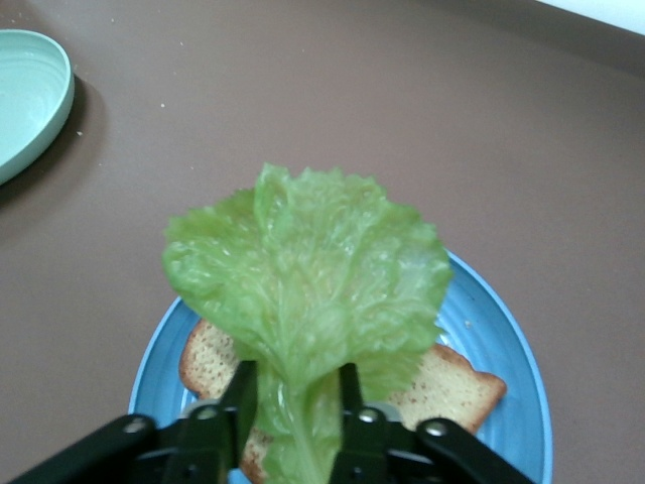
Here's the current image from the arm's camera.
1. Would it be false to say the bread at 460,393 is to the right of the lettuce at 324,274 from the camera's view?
no
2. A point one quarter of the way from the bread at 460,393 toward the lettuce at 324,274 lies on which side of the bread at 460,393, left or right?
left
